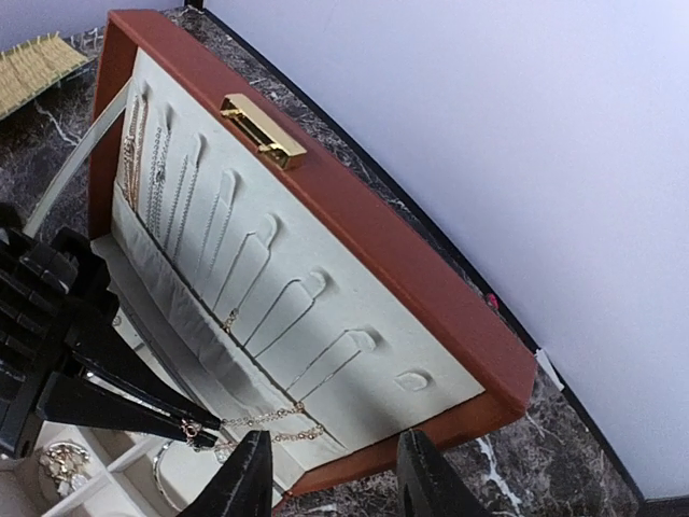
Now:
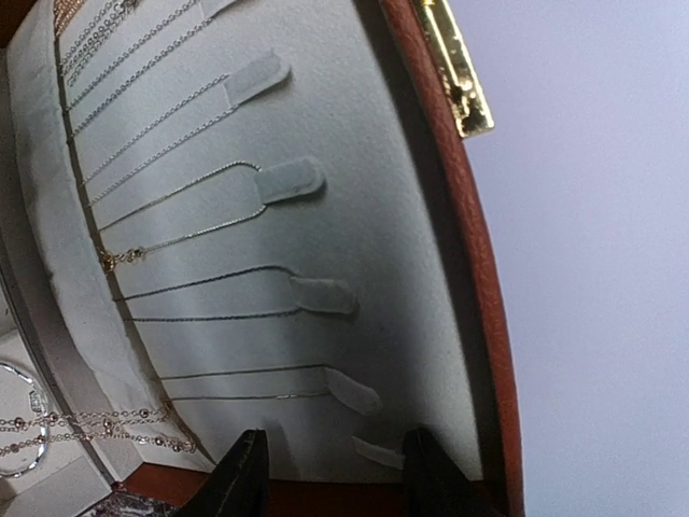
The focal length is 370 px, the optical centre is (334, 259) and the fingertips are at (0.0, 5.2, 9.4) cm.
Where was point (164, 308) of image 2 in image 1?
[262, 340]
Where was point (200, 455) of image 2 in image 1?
[327, 436]
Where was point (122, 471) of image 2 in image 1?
[288, 481]
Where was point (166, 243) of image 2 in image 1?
[242, 298]
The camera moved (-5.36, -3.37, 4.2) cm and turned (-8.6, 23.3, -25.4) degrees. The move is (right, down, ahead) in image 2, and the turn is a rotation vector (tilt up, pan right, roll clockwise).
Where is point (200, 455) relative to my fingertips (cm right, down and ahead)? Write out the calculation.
Same point in image 1: (327, 436)
Lens distortion: too large to triangulate
Depth by eye ≈ 12.4 cm
Right of the camera ≈ -5.2 cm
Down from the camera ≈ 7.6 cm
From the fingertips = (right, down, depth) − fingertips = (-5.2, 7.6, 12.4) − (0.0, 5.2, 9.4) = (-5.2, 2.4, 3.0) cm
Is that point where the fingertips would close? no
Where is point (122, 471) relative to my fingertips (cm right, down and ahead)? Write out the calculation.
Same point in image 1: (288, 481)
Lens distortion: too large to triangulate
Depth by eye ≈ 13.5 cm
Right of the camera ≈ -10.1 cm
Down from the camera ≈ 10.0 cm
From the fingertips = (right, down, depth) − fingertips = (-10.1, 10.0, 13.5) − (0.0, 5.2, 9.4) = (-10.1, 4.8, 4.1) cm
Is that point where the fingertips would close? no
